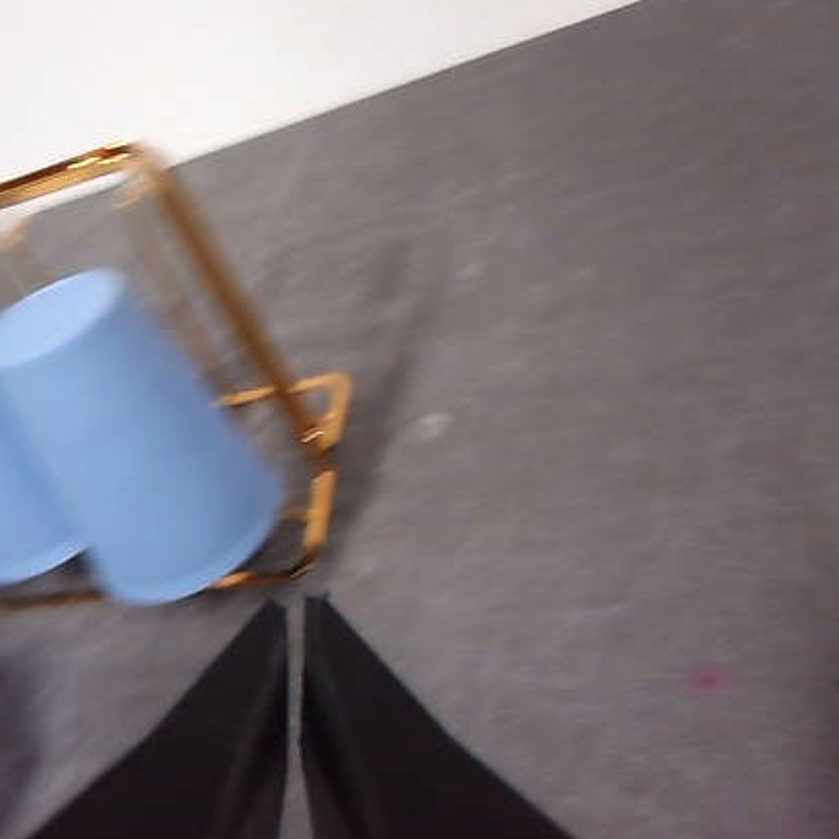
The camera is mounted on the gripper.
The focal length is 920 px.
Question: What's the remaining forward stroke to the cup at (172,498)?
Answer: roughly 19.2 centimetres

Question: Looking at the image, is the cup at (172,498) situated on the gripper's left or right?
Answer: left

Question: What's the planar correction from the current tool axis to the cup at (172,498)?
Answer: left: 4.3 centimetres / down: 7.7 centimetres

